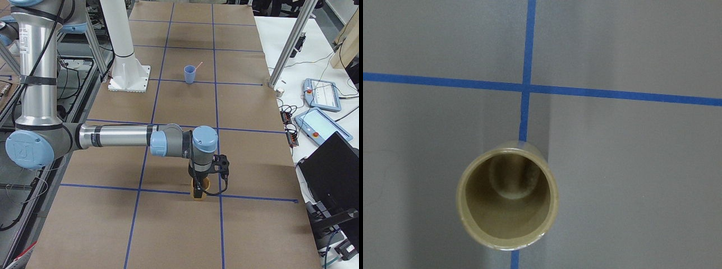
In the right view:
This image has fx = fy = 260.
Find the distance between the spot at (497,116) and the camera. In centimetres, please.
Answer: It's roughly 32.8 centimetres from the lens.
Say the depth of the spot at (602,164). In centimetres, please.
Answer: Its depth is about 34.0 centimetres.
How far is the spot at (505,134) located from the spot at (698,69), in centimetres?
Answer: Approximately 26.8 centimetres.
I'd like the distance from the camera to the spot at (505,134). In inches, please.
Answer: Looks like 13.0 inches.
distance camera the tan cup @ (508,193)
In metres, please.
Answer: Approximately 0.311 metres.
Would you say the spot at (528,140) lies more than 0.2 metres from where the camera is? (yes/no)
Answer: yes
